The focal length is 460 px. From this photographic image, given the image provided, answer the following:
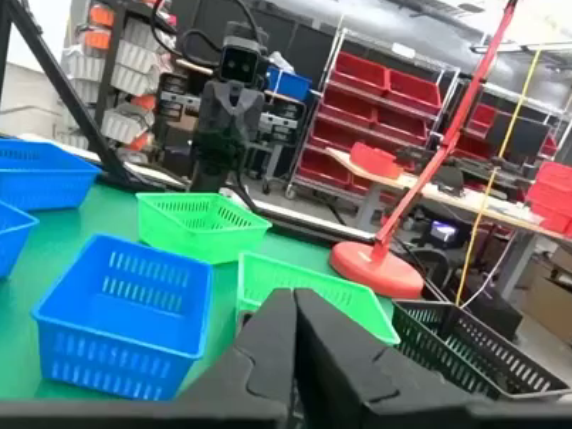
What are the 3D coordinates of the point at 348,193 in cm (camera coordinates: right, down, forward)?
(61.4, -20.3, 470.6)

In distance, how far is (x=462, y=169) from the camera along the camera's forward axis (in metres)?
3.570

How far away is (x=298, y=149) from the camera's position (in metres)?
4.525

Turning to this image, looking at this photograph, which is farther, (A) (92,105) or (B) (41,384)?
(A) (92,105)

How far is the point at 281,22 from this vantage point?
13.891 feet

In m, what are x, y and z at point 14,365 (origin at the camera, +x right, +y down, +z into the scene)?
(-0.189, 0.105, 0.300)

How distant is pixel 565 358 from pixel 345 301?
3.181 meters

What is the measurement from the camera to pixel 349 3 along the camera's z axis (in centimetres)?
446.8

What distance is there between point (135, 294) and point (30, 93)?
5065 millimetres

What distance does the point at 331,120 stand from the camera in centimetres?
413.4

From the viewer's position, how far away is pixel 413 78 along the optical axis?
3.928 meters

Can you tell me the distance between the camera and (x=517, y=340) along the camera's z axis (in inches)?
120.71

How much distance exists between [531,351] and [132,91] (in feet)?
9.495

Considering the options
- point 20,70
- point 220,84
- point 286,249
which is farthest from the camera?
point 20,70

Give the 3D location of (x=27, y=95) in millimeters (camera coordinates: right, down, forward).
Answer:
(-2640, -1213, 4491)

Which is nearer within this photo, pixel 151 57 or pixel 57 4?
pixel 151 57

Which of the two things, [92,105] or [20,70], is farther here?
[20,70]

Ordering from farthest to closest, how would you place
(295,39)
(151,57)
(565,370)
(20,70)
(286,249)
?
(20,70) → (295,39) → (565,370) → (151,57) → (286,249)

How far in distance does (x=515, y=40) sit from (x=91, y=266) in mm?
4761

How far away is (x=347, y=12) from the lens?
14.666 ft

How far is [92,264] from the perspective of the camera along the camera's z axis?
39.0cm

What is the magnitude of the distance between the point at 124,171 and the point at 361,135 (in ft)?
12.082
